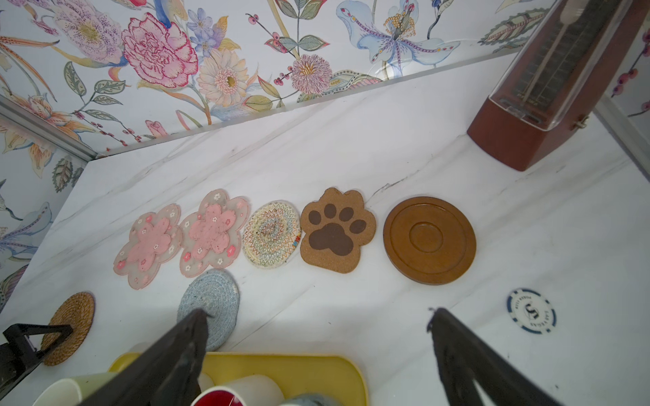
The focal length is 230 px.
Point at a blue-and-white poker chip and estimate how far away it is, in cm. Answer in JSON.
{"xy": [531, 311], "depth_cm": 23.9}
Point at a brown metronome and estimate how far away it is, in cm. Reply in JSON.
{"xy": [548, 88], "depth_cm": 24.5}
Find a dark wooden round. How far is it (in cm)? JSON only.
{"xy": [429, 240], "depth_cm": 29.5}
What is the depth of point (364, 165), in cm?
38.4
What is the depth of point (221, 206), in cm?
43.2
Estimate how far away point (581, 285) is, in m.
0.24
